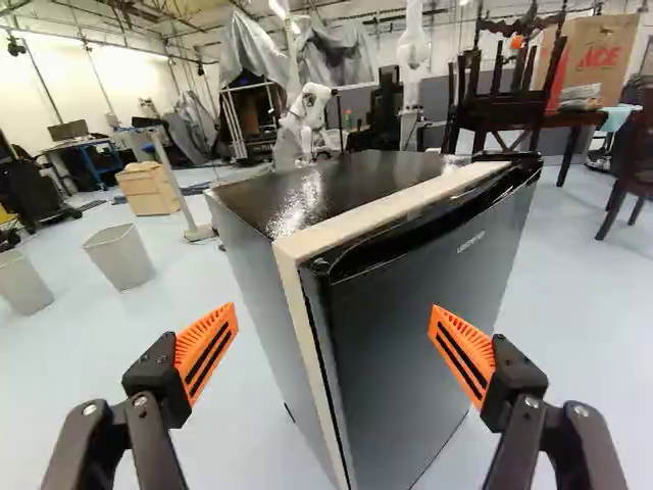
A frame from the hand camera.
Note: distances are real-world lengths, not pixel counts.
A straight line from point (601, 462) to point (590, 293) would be 1639 millimetres long.
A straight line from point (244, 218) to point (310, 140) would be 2336 millimetres long.
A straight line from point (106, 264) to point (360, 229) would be 1986 millimetres long.
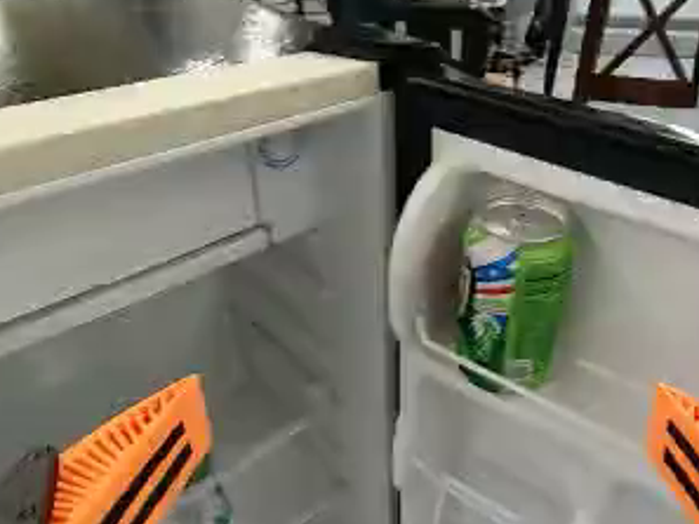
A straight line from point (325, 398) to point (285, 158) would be 307 millimetres long.
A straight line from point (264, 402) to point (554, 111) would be 607 millimetres long.
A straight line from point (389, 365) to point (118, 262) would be 229 millimetres long.
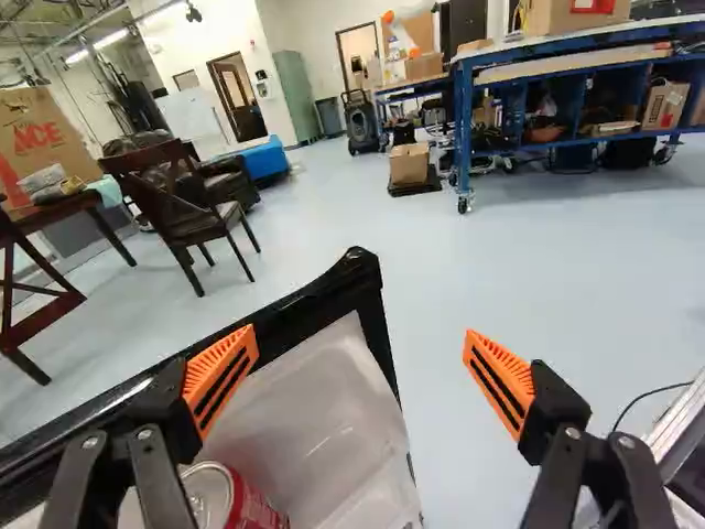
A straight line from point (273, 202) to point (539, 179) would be 2812 millimetres long.
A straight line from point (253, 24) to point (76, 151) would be 5485 millimetres long.
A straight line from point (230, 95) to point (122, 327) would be 6594 millimetres long.
